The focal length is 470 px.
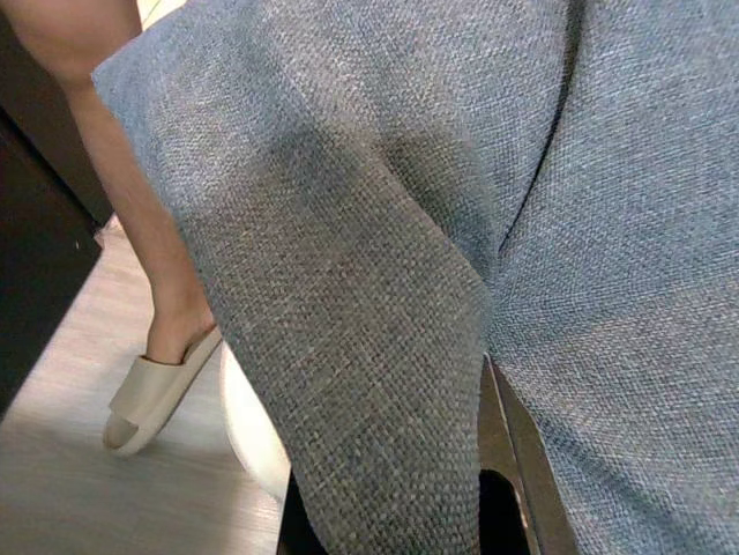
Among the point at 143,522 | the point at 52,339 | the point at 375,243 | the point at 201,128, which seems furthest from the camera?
the point at 52,339

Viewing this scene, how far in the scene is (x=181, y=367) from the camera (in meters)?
0.66

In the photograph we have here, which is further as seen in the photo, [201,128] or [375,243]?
[201,128]

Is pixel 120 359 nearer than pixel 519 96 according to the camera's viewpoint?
No

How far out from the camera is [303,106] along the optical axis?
7.8 cm

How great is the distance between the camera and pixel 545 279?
9.0 cm

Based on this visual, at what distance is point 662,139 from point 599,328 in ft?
0.12

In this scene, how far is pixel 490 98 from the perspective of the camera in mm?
83

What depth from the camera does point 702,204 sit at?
8.8 centimetres

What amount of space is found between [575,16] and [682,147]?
3.1cm

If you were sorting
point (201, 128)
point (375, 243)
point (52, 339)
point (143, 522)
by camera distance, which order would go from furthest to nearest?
point (52, 339)
point (143, 522)
point (201, 128)
point (375, 243)

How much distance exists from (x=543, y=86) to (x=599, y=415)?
6.1cm

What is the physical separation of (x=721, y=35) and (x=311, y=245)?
84 mm

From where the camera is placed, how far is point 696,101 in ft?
0.28

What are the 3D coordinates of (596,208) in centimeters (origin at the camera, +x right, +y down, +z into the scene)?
(4.1, -1.3, 8.7)

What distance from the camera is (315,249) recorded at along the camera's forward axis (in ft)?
0.23

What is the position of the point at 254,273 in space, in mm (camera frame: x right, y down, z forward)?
(-18, -1, 69)

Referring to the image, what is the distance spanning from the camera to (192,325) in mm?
660

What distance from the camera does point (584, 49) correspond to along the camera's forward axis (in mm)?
86

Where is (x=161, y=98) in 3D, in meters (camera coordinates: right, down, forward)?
(-0.044, -0.037, 0.098)

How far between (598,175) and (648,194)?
1.0 centimetres
